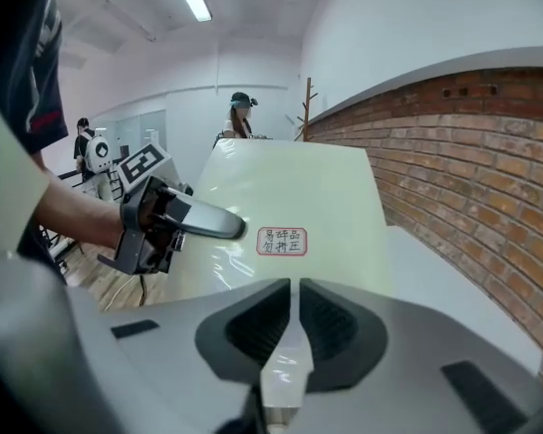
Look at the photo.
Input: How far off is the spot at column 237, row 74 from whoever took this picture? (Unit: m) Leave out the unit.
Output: 1.969
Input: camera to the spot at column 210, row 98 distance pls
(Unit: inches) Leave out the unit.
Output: 84.6
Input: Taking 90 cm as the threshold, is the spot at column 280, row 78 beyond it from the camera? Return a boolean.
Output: true
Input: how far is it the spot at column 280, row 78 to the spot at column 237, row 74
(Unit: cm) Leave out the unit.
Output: 76.4
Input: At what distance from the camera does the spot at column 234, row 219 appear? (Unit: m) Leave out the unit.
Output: 0.148
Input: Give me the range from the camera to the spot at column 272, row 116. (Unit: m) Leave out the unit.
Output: 2.327
